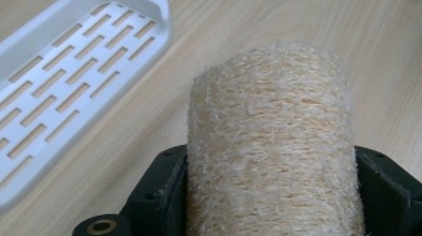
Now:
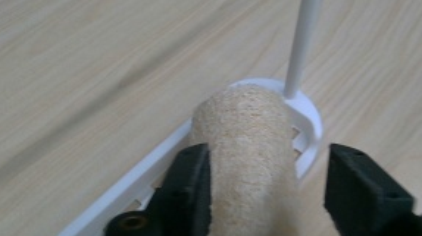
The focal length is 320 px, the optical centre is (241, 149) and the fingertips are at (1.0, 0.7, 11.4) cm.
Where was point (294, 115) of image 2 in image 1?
[145, 3]
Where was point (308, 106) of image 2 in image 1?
out of view
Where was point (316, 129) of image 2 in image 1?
[163, 11]
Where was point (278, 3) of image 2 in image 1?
out of view
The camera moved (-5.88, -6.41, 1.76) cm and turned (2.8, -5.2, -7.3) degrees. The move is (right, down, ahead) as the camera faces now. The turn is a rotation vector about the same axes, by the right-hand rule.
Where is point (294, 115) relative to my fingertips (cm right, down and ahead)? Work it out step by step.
Match in image 1: (145, 3)
Lens distortion: small
Corrected for the turn = (145, 3) rotated by (-2.8, 5.2, 7.3) degrees = (195, 15)
Parallax in y = 15 - 115 = -100 px
Pixels from centre = 15 - 149 = -134 px
Depth = (focal length * move down - pixels from centre * move ahead) / parallax = (320 * (-6.41) - (-134) * 1.76) / (-100) = (-2051.2 - (-235.84)) / (-100) = -1815.36 / (-100) = 18.2 cm
Right of the camera = (x - centre x) * depth / focal length = (294 - 241) * 18.2 / 320 = 3.0 cm
Down from the camera = (y - centre y) * depth / focal length = (115 - 149) * 18.2 / 320 = -1.9 cm
Offset = (right, down, depth) - fingertips = (3.0, -1.9, 18.2) - (1.0, 0.7, 11.4) = (2.0, -2.6, 6.8) cm
Is that point where the fingertips would close? no
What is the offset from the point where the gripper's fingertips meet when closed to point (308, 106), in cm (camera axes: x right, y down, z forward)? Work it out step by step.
Match in image 1: out of view, so can't triangulate
Estimated depth ≈ 18.0 cm
Right of the camera = (x - centre x) * depth / focal length = (308 - 241) * 18.0 / 320 = 3.8 cm
Down from the camera = (y - centre y) * depth / focal length = (106 - 149) * 18.0 / 320 = -2.4 cm
Offset = (right, down, depth) - fingertips = (3.8, -2.4, 18.0) - (1.0, 0.7, 11.4) = (2.8, -3.1, 6.6) cm
Is that point where the fingertips would close? no
